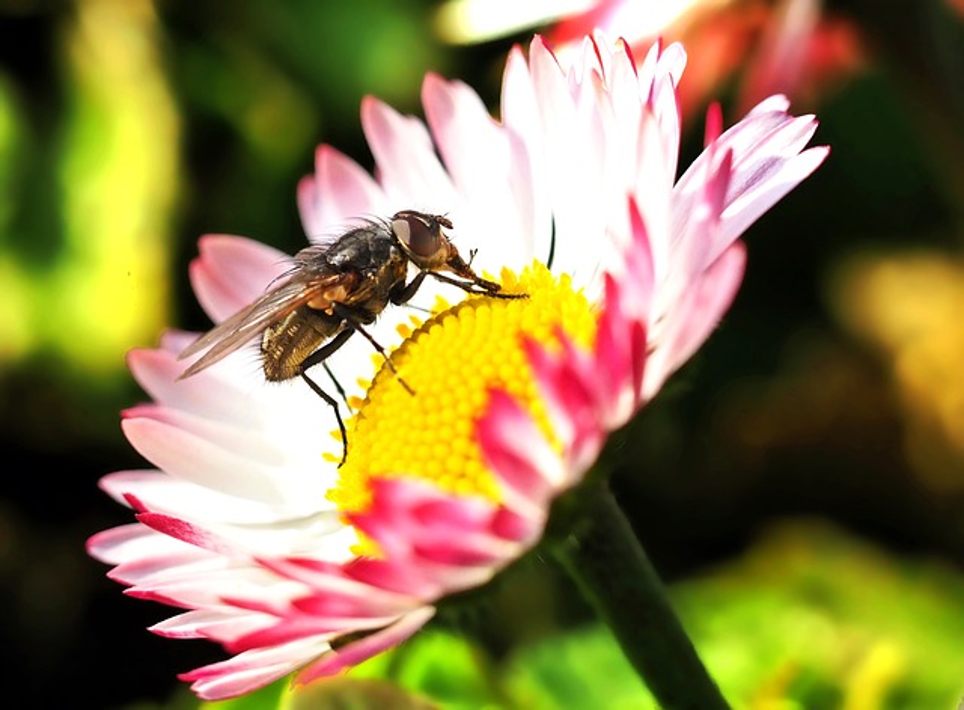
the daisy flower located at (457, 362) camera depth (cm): 6.4
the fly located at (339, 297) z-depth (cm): 6.7
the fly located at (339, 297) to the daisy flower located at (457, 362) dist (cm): 0.6
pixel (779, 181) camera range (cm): 5.6
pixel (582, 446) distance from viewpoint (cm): 5.2
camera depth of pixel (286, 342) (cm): 6.8
